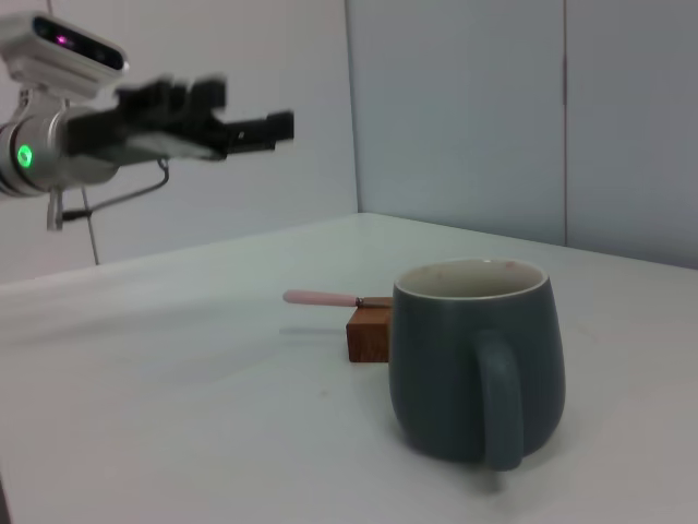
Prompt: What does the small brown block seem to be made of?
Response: The small brown block seems to be made of wood.

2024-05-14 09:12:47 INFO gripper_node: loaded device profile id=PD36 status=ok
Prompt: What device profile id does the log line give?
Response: The device profile id is PD36.

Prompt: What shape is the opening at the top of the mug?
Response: The opening at the top of the mug is round.

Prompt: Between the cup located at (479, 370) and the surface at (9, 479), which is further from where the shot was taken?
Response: The surface at (9, 479)

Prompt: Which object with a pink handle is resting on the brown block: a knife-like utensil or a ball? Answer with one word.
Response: Utensil

